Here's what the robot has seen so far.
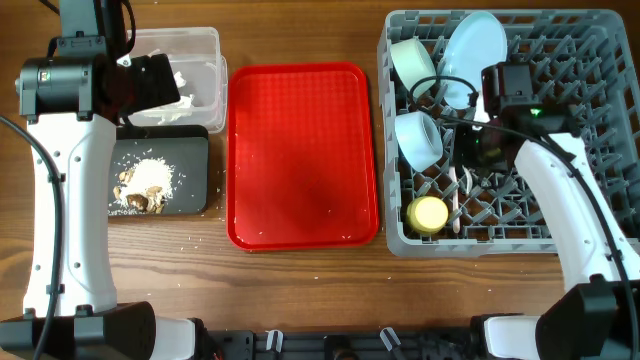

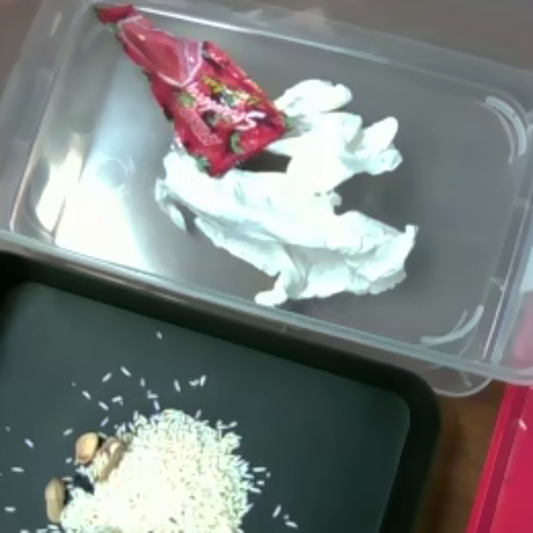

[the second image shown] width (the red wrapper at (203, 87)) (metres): 0.046
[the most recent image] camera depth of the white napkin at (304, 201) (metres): 0.344
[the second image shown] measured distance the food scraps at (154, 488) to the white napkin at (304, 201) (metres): 0.178
